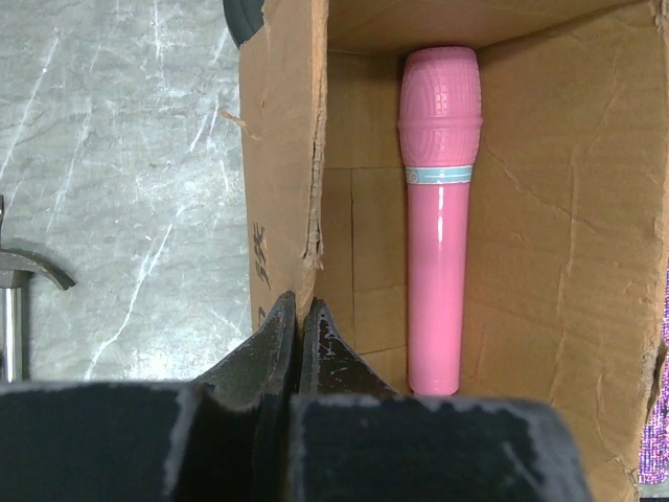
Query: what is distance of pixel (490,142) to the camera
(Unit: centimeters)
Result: ~25.1 centimeters
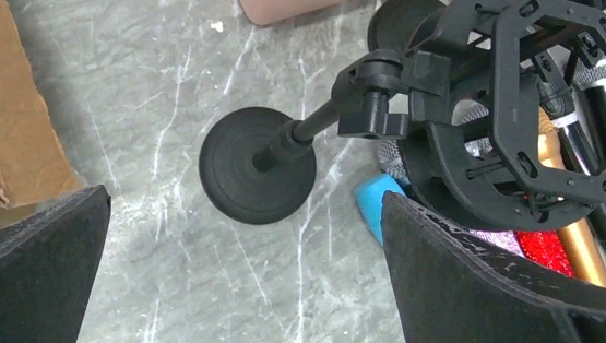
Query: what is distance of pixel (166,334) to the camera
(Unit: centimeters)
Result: ~40.5 centimeters
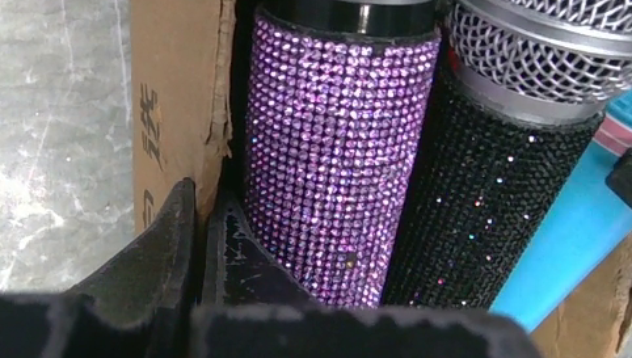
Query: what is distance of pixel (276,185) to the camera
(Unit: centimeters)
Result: ~12.6 centimeters
